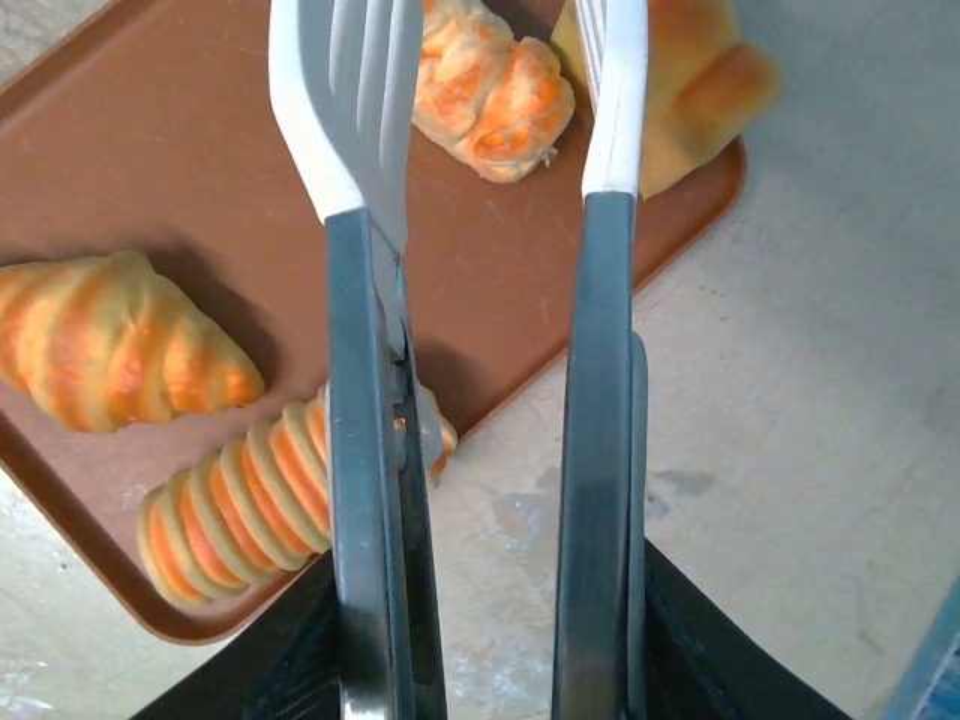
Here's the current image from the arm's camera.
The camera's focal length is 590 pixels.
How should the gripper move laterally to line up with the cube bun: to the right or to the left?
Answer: right
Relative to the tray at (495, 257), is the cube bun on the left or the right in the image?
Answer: right
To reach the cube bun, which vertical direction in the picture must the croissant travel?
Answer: up
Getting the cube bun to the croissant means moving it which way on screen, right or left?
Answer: left
